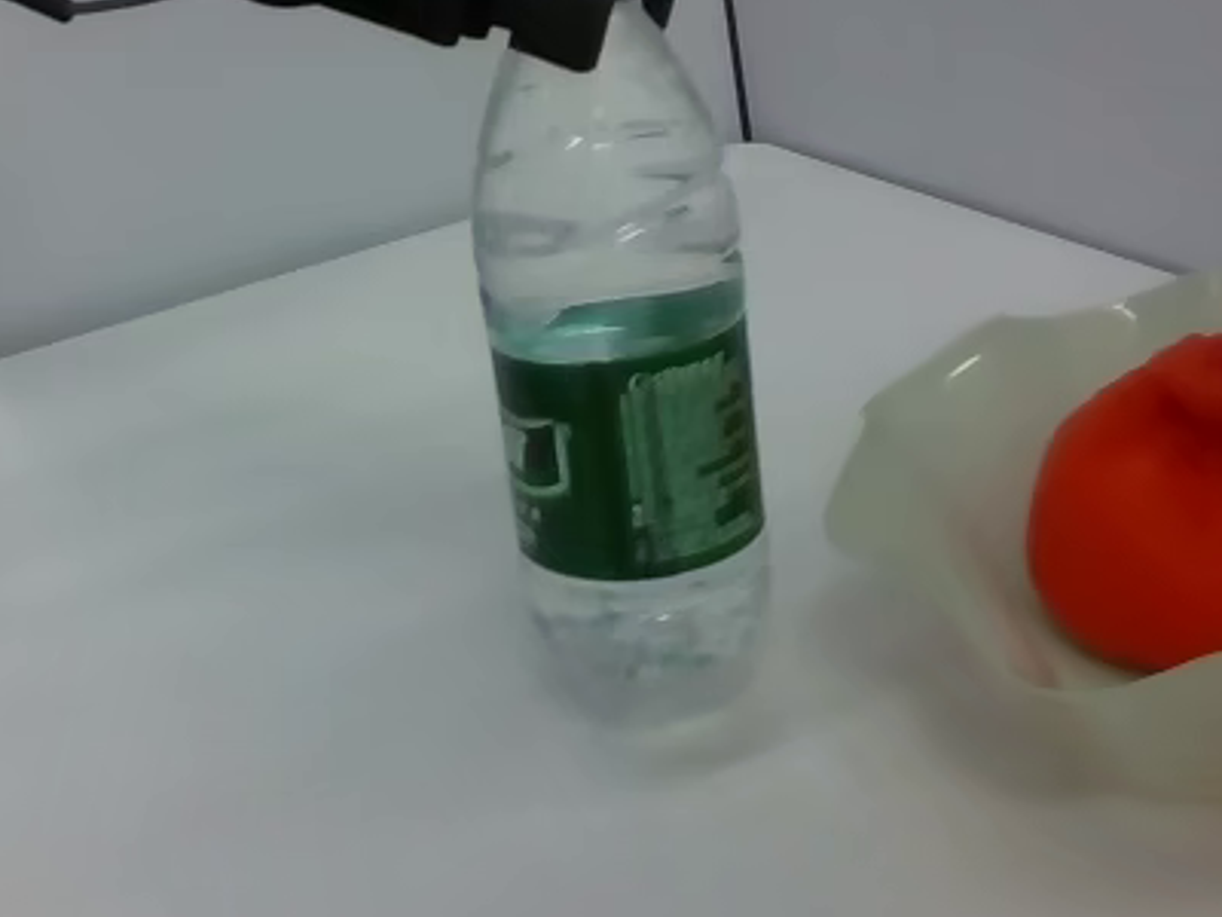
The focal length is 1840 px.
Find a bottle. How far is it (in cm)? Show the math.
Location: (606, 203)
Opposite edges: (487, 317), (743, 295)
Size in pixels = sqrt((743 - 487)**2 + (317 - 295)**2) = 257 px
Actual size ~ 5.8 cm
Depth = focal length * actual size / size in pixels = 1840 * 5.8 / 257 = 41.5 cm
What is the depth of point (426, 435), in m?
0.659
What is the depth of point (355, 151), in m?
0.870
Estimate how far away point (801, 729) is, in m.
0.447
